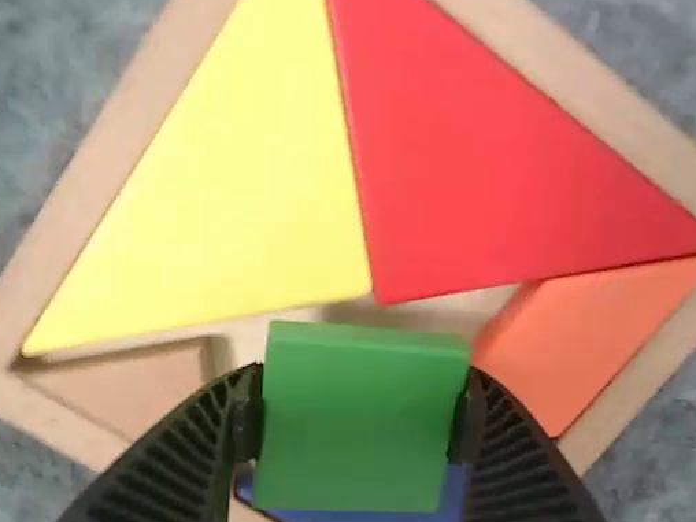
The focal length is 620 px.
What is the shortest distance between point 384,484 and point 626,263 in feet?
0.212

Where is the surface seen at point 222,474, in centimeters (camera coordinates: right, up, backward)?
(-2.0, -3.4, -9.7)

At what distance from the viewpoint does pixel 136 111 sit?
11.6 cm

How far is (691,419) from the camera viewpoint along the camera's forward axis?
0.468 ft

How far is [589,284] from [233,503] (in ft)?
0.289

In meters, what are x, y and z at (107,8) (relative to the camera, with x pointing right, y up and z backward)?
(-0.044, 0.046, -0.115)

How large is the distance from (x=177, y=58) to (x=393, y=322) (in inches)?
2.60

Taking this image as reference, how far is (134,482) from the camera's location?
3.57 inches

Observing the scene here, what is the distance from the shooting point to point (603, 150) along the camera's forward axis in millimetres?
119

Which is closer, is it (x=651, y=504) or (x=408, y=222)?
(x=408, y=222)

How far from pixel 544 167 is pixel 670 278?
36 mm

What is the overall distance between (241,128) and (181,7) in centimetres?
2.3

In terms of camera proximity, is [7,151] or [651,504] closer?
[7,151]

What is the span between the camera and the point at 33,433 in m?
0.122

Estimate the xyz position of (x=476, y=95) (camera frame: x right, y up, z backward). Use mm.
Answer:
(23, 30, -115)

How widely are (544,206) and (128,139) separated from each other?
0.080 metres

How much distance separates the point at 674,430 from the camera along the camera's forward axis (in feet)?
0.469

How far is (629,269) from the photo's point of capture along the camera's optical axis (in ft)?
0.407

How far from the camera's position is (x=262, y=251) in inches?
4.69

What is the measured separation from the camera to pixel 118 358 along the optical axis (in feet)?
0.408
